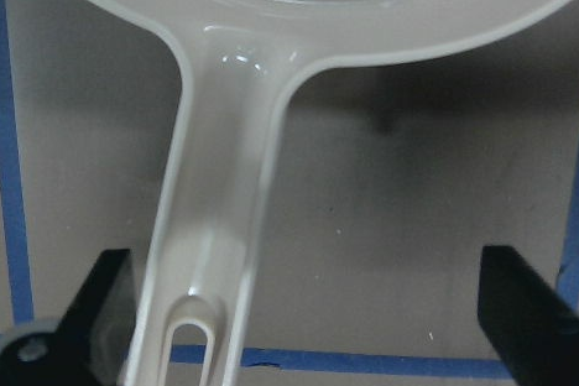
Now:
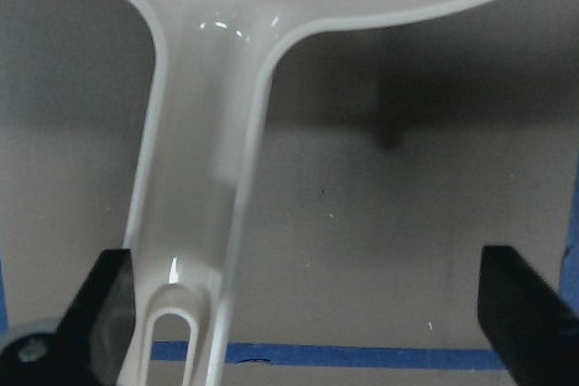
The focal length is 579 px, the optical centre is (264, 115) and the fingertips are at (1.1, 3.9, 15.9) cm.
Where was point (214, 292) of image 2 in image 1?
[230, 303]
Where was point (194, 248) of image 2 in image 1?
[212, 263]
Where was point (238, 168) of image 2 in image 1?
[254, 193]
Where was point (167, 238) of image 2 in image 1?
[187, 252]
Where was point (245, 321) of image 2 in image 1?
[257, 328]
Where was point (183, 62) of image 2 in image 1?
[206, 92]
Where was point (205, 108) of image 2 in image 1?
[226, 137]
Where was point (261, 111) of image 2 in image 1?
[277, 141]
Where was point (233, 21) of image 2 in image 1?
[252, 56]
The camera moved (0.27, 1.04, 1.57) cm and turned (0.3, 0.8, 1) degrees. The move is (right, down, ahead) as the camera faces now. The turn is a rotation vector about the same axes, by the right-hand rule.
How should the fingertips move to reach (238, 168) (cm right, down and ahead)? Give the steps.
In image 1: (254, 193)
Lens distortion: small
With the camera's turn undone = (254, 193) rotated by (-0.3, -0.8, -1) degrees = (247, 196)
Parallax in y = 196 − 168 = 28 px
Pixels from centre = 196 − 115 = 81 px
Depth = (focal length × move down − pixels from centre × move ahead) / parallax = (579 × 1.04 − 81 × 1.57) / 28 = (602.16 − 127.17) / 28 = 474.99 / 28 = 17.0 cm
Right of the camera = (x − centre x) × depth / focal length = (238 − 264) × 17.0 / 579 = -0.8 cm
Down from the camera = (y − centre y) × depth / focal length = (168 − 115) × 17.0 / 579 = 1.6 cm
Offset = (right, down, depth) − fingertips = (-0.8, 1.6, 17.0) − (1.1, 3.9, 15.9) = (-1.9, -2.3, 1.1) cm
Between the fingers? no
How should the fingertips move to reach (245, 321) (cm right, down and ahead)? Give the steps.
In image 1: (257, 328)
Lens distortion: small
With the camera's turn undone = (257, 328) rotated by (-0.3, -0.8, -1) degrees = (253, 332)
Parallax in y = 332 − 321 = 11 px
Pixels from centre = 332 − 115 = 217 px
Depth = (focal length × move down − pixels from centre × move ahead) / parallax = (579 × 1.04 − 217 × 1.57) / 11 = (602.16 − 340.69) / 11 = 261.47 / 11 = 23.8 cm
Right of the camera = (x − centre x) × depth / focal length = (245 − 264) × 23.8 / 579 = -0.8 cm
Down from the camera = (y − centre y) × depth / focal length = (321 − 115) × 23.8 / 579 = 8.5 cm
Offset = (right, down, depth) − fingertips = (-0.8, 8.5, 23.8) − (1.1, 3.9, 15.9) = (-1.9, 4.6, 7.9) cm
Between the fingers? no
